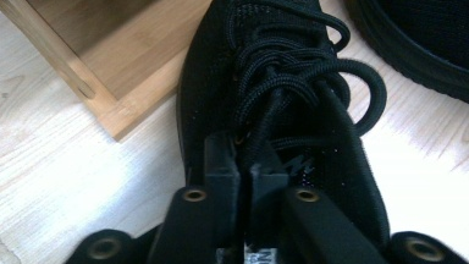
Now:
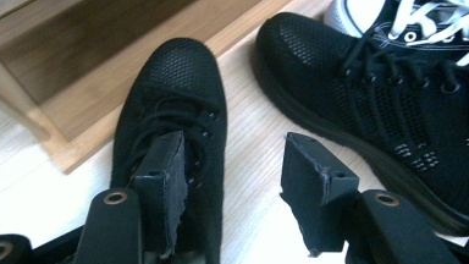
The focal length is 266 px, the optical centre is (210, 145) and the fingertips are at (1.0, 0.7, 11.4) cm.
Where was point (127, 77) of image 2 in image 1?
[185, 19]
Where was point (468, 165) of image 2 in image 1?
out of view
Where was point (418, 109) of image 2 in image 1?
out of view
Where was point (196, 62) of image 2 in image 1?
out of view
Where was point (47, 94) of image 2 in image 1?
[87, 43]
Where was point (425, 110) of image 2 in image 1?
out of view
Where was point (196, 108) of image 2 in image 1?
[309, 39]
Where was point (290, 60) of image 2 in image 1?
out of view
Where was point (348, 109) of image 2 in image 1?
out of view
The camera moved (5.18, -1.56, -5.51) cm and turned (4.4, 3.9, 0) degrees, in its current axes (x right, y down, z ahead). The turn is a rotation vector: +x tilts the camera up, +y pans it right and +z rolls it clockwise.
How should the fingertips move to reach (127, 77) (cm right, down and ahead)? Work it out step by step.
In image 1: (185, 19)
Lens distortion: small
Corrected for the turn = (185, 19) rotated by (-4.4, -3.9, 0) degrees = (168, 42)
Shift in x = 168 − 127 = 41 px
Pixels from centre = 168 − 210 = -42 px
Depth = (focal length × move right − pixels from centre × move ahead) ÷ shift = (266 × 5.18 − (-42) × (-5.51)) ÷ 41 = (1377.88 − 231.42) ÷ 41 = 1146.46 ÷ 41 = 28.0 cm
Right of the camera = (x − centre x) × depth ÷ focal length = (127 − 210) × 28.0 ÷ 266 = -8.7 cm
Down from the camera = (y − centre y) × depth ÷ focal length = (77 − 145) × 28.0 ÷ 266 = -7.2 cm
From the fingertips = (right, down, depth) − fingertips = (-8.7, -7.2, 28.0) − (1.0, 0.7, 11.4) = (-9.7, -7.9, 16.6) cm
Would the fingertips close on that exact spot? no
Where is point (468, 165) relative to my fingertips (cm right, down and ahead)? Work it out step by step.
In image 1: out of view, so can't triangulate
Depth by eye ≈ 19.2 cm
Right of the camera ≈ 18.8 cm
Down from the camera ≈ 1.4 cm
From the fingertips = (right, down, depth) − fingertips = (18.8, 1.4, 19.2) − (1.0, 0.7, 11.4) = (17.8, 0.7, 7.8) cm
Would the fingertips close on that exact spot? no
